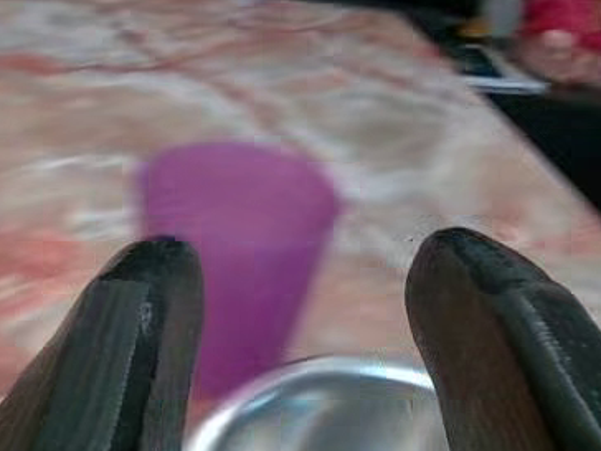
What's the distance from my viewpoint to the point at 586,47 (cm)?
132.2

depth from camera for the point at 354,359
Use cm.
22.9

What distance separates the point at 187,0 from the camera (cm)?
81.9

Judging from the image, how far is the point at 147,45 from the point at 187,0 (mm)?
219

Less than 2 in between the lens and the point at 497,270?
No

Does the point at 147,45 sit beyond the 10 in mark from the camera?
Yes

